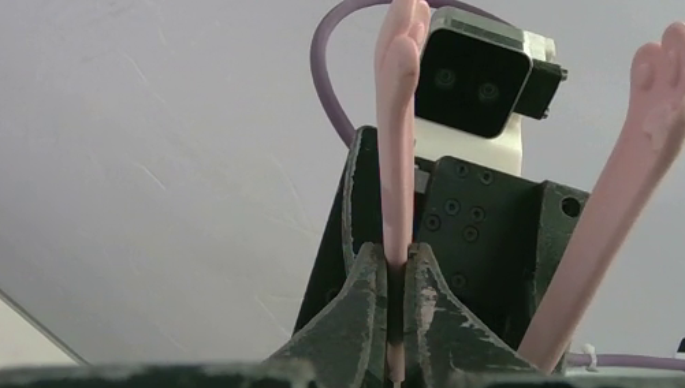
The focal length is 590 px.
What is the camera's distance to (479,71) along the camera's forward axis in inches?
8.92

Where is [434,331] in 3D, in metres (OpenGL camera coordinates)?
(0.014, -0.021, -0.089)

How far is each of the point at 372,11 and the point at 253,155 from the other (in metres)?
0.21

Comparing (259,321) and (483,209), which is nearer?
(483,209)

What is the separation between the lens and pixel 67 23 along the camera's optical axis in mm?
683

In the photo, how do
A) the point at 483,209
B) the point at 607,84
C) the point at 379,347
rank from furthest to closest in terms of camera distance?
1. the point at 607,84
2. the point at 483,209
3. the point at 379,347

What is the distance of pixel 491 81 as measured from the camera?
0.23 meters

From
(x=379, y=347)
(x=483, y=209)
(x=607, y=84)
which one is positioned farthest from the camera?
(x=607, y=84)

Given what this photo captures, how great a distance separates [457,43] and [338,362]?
171 millimetres

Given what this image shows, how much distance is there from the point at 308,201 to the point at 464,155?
465mm

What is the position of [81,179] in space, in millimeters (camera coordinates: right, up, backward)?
(-290, 17, -697)

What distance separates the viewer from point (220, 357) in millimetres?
710

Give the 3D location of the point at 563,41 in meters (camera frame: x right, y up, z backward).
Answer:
(0.262, 0.181, -0.671)

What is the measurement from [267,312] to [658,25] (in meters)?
0.58

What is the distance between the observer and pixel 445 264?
21.5cm

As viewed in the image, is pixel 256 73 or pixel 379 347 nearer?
pixel 379 347

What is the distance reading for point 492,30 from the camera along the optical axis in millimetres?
227

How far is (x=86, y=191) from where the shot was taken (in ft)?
2.29

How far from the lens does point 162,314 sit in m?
0.71

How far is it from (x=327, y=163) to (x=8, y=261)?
0.37m

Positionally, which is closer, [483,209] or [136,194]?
[483,209]

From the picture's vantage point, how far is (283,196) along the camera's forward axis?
0.69 metres

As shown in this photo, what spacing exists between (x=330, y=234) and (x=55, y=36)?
0.59 metres
